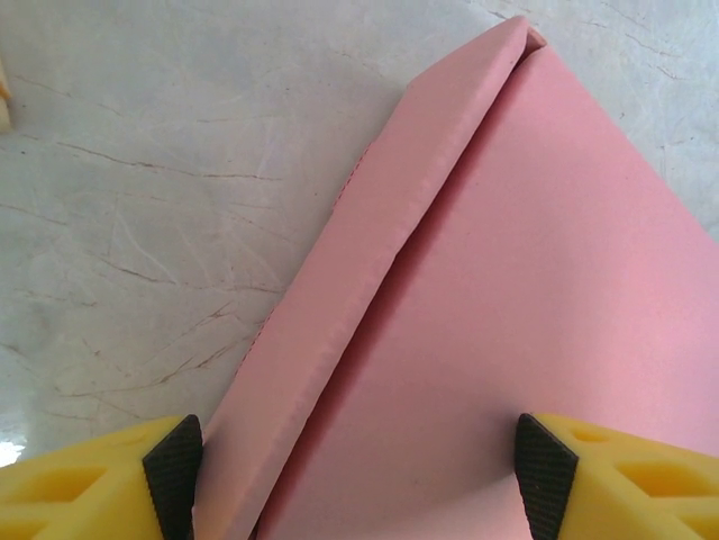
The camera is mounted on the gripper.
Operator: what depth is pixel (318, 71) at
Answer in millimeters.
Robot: 103
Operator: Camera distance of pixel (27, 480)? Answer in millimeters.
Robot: 65
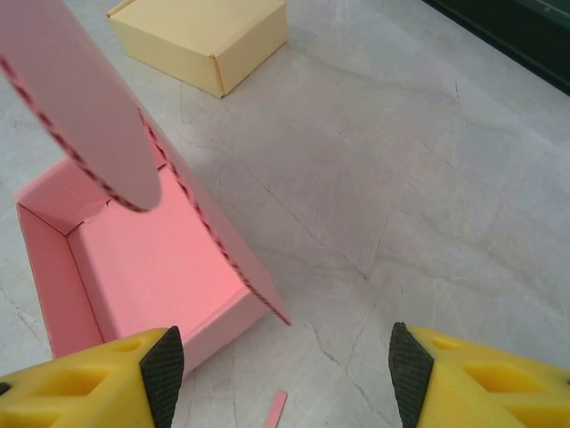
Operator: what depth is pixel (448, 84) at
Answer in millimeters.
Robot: 311
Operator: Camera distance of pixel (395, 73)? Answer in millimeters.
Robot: 325
